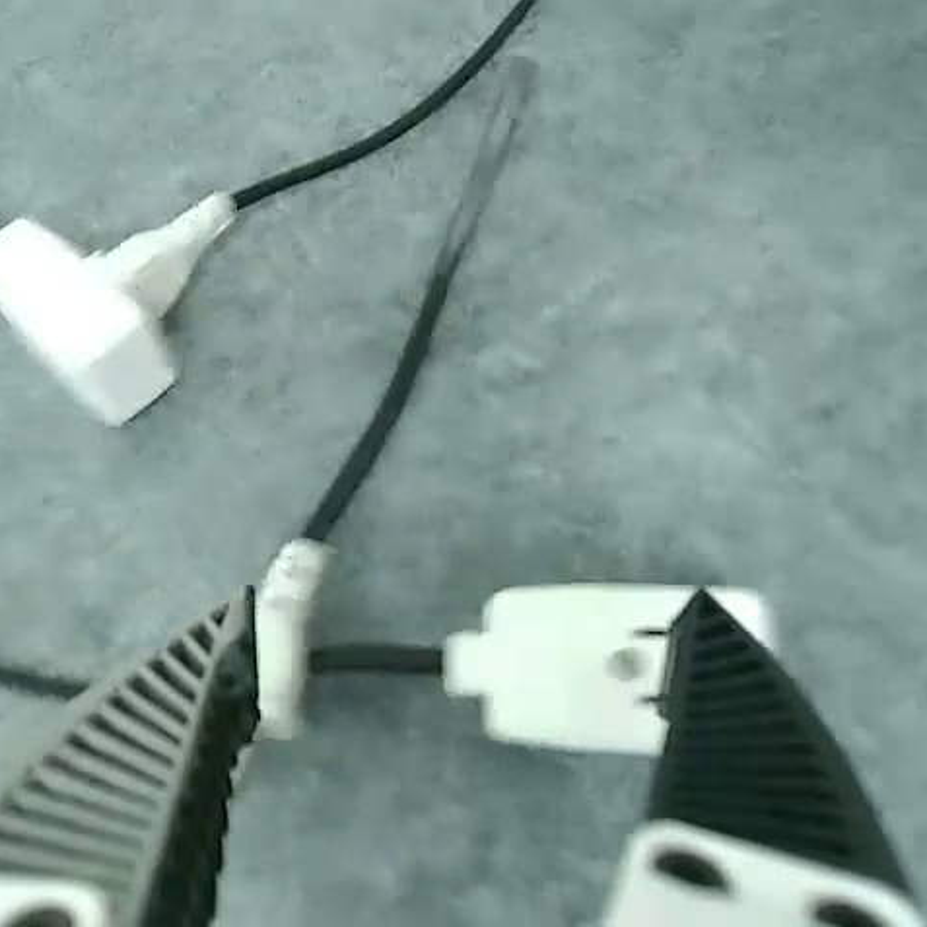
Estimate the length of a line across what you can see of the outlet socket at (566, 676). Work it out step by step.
Real size ≈ 3.0 cm
Opposite edges: (562, 748), (572, 585)
Size in pixels = √((572 − 562)² + (748 − 585)²) = 163 px
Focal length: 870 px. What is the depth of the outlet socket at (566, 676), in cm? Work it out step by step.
Distance from the camera = focal length × real size ÷ size in pixels = 870 × 3.0 ÷ 163 = 16.0 cm
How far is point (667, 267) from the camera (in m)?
0.215
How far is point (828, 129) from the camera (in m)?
0.227
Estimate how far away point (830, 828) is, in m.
0.080
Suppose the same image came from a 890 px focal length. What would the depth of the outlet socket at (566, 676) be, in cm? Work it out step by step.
Distance from the camera = focal length × real size ÷ size in pixels = 890 × 3.0 ÷ 163 = 16.4 cm
